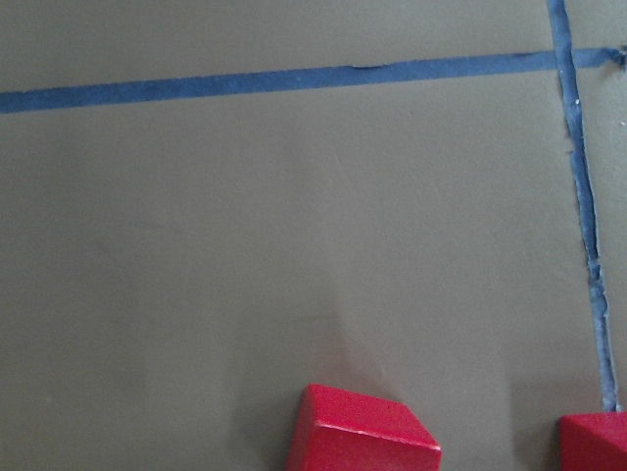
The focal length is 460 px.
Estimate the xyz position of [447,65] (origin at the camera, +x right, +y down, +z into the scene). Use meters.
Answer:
(0.067, -0.086, 0.228)

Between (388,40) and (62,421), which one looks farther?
(388,40)

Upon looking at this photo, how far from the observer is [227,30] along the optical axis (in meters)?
0.220

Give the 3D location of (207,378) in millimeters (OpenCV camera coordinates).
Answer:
(-49, 64, 209)

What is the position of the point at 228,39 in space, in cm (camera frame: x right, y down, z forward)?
(-4.1, -9.6, 22.0)

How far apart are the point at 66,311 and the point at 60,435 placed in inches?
2.16

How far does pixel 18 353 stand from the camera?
0.668 ft

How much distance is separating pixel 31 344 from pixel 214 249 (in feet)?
0.299

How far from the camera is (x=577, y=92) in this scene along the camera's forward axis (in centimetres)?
23.2

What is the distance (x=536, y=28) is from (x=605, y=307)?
5.72 inches

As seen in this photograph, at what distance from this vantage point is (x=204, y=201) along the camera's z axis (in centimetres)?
21.4

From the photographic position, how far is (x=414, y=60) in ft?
0.743

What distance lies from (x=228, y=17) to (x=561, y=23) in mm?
170

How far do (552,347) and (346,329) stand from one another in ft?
0.335

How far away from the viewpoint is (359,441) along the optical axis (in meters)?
0.165

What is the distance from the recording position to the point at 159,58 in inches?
8.53

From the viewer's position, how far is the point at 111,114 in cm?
21.3

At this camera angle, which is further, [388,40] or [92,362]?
[388,40]

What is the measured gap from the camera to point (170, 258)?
211 millimetres

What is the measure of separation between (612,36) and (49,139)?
285mm
